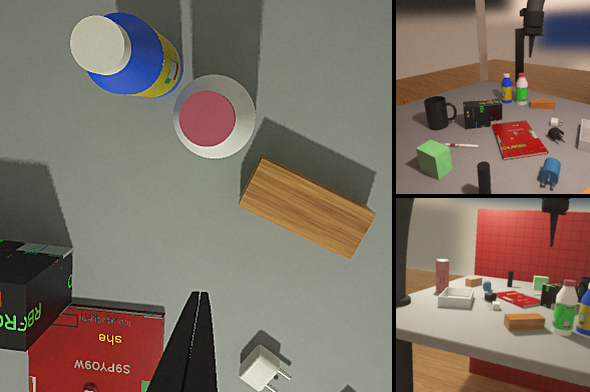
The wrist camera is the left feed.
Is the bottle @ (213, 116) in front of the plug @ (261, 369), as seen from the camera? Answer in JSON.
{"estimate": true}
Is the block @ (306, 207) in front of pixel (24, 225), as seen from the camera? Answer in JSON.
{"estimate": true}
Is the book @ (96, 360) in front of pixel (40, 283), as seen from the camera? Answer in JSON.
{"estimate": false}
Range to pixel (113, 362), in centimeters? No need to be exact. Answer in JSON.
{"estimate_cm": 42}
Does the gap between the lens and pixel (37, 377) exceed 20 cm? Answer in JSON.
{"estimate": true}
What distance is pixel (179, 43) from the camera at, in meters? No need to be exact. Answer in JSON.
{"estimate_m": 0.36}
